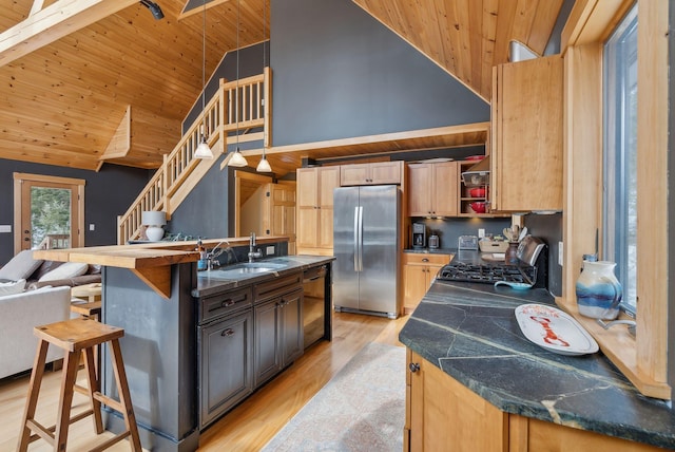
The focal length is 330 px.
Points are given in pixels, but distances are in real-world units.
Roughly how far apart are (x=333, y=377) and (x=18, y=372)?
8.09 ft

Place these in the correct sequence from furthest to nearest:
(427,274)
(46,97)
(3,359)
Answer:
(46,97), (427,274), (3,359)

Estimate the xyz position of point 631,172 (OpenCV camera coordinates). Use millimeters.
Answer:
(1137, -206, 1265)

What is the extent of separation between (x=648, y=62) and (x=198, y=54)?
7788mm

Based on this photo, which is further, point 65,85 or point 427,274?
point 65,85

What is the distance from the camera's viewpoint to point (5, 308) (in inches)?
94.0

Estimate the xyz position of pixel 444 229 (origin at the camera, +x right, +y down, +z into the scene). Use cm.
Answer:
(163, 6, 496)

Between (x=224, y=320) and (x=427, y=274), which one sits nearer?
(x=224, y=320)

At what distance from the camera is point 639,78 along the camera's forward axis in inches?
33.8

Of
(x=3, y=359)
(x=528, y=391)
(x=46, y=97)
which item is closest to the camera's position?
(x=528, y=391)

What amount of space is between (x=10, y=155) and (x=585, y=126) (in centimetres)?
840

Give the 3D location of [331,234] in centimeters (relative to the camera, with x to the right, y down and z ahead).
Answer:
(-9, 14, 513)

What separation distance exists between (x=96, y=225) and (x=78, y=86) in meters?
2.99

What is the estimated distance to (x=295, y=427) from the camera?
2.06 meters

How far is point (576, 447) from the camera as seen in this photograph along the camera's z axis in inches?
29.4

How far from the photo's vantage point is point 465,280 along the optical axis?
6.95 ft

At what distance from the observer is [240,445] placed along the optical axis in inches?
76.0

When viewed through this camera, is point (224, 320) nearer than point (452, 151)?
Yes

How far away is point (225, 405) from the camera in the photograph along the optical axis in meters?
2.10

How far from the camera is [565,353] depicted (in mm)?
987

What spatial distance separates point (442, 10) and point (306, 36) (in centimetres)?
323

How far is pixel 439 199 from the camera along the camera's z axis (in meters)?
4.59

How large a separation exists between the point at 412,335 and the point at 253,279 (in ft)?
4.57
